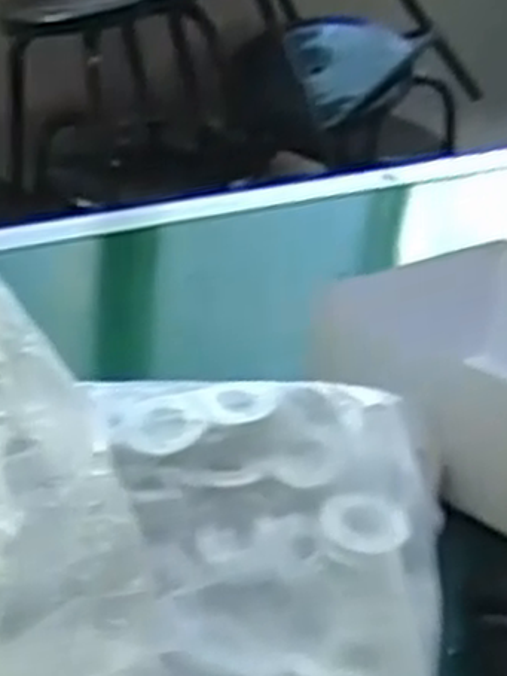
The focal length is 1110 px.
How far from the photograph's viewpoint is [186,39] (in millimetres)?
2038

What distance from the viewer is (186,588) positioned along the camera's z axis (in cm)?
53.3

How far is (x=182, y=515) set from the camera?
1.817ft

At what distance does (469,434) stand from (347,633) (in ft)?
0.569

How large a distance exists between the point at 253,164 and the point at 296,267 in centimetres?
93.3

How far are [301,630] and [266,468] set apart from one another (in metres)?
0.093

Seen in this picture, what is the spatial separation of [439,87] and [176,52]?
19.45 inches

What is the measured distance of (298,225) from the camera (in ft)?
3.876

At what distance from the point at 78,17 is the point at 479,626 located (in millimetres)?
1404

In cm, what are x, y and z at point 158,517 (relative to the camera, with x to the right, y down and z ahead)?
(-4.7, 8.9, 54.5)

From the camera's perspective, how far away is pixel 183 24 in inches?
80.14

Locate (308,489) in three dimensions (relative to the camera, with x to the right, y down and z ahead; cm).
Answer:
(2.8, 7.8, 56.8)

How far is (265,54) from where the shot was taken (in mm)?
1925

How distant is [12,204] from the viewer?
2.037 metres

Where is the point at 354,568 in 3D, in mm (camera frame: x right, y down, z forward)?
(49, 112, 532)

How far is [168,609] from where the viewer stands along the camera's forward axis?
0.496 meters

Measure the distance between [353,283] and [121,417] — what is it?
390mm

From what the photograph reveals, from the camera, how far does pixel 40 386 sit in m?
0.465
